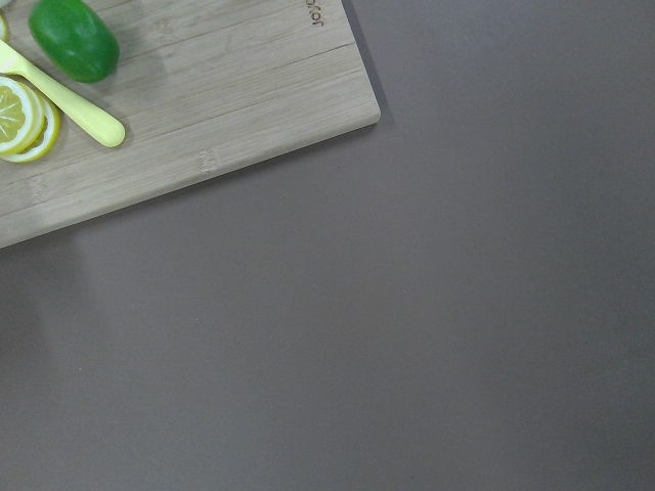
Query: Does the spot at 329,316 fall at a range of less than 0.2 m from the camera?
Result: No.
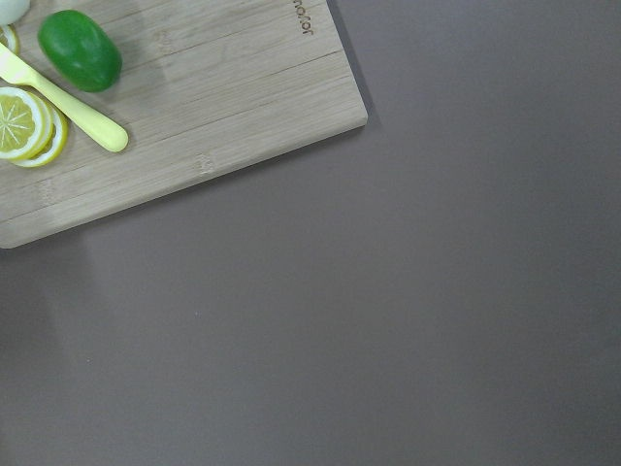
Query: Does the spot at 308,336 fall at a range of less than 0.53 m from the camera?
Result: Yes.
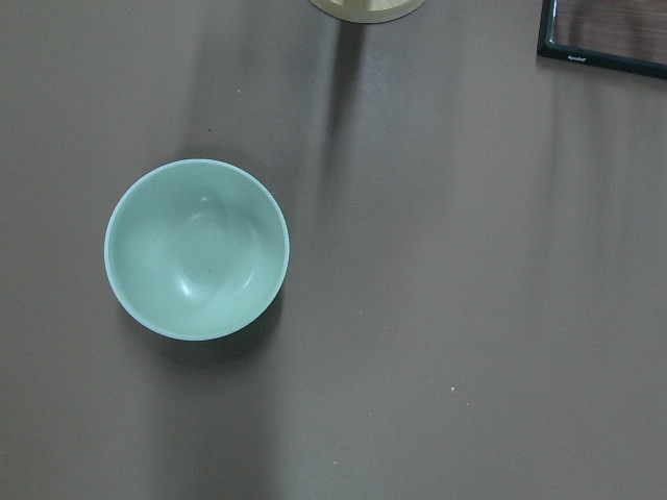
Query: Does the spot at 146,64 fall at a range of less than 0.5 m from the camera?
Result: Yes.
